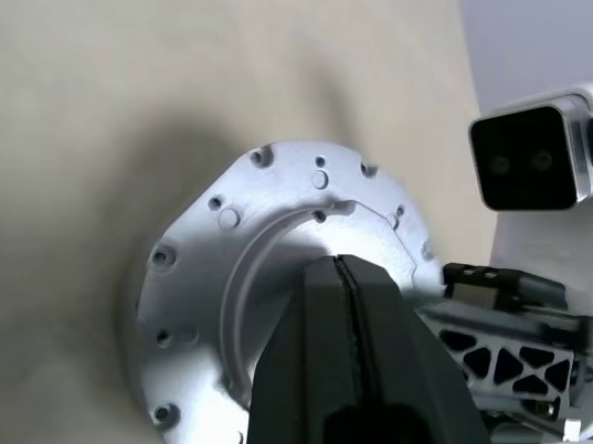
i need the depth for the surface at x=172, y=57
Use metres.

I'd say 0.151 metres.

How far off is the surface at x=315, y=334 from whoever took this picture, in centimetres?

6.7 centimetres.

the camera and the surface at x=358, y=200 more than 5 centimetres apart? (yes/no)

yes

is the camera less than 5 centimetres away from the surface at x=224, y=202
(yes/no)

no

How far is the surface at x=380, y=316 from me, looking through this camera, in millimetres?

70 millimetres from the camera.

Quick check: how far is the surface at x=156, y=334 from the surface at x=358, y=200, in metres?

My estimate is 0.067 metres.

